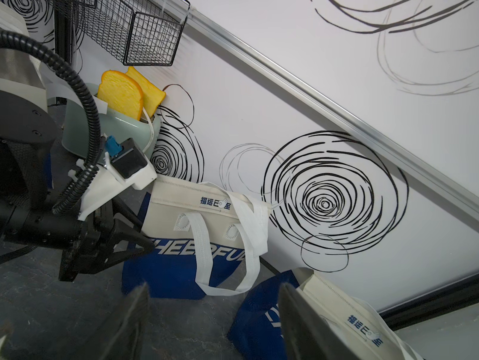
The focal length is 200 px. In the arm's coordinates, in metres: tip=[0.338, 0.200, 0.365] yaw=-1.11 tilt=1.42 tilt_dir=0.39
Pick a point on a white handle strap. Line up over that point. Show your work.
White handle strap: at (204, 260)
Where the gripper would land: below the picture
Offset right in the picture ≈ 0.052 m
Offset up in the picture ≈ 0.125 m
Picture right, in the arm's axes = (cos(yaw), sin(yaw)) = (cos(-1.11), sin(-1.11)) = (0.445, -0.896)
Picture up, in the arm's axes = (-sin(yaw), cos(yaw)) = (0.896, 0.445)
Move = offset right × picture right + offset up × picture up = 0.052 × (0.445, -0.896) + 0.125 × (0.896, 0.445) = (0.135, 0.009) m
New position = tip + move = (0.338, 0.200) + (0.135, 0.009) = (0.473, 0.209) m
Distance to move = √(0.135² + 0.009²) = 0.135 m
Already lined up (within 0.02 m)? 0.135 ≥ 0.02, so no
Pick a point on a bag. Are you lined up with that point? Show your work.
Bag: at (204, 224)
Where the gripper would land: below the picture
Offset right in the picture ≈ 0.034 m
Offset up in the picture ≈ 0.149 m
Picture right, in the arm's axes = (cos(yaw), sin(yaw)) = (cos(-1.11), sin(-1.11)) = (0.445, -0.896)
Picture up, in the arm's axes = (-sin(yaw), cos(yaw)) = (0.896, 0.445)
Move = offset right × picture right + offset up × picture up = 0.034 × (0.445, -0.896) + 0.149 × (0.896, 0.445) = (0.149, 0.036) m
New position = tip + move = (0.338, 0.200) + (0.149, 0.036) = (0.487, 0.236) m
Distance to move = √(0.149² + 0.036²) = 0.153 m
Lined up (within 0.02 m)? 0.153 ≥ 0.02, so no
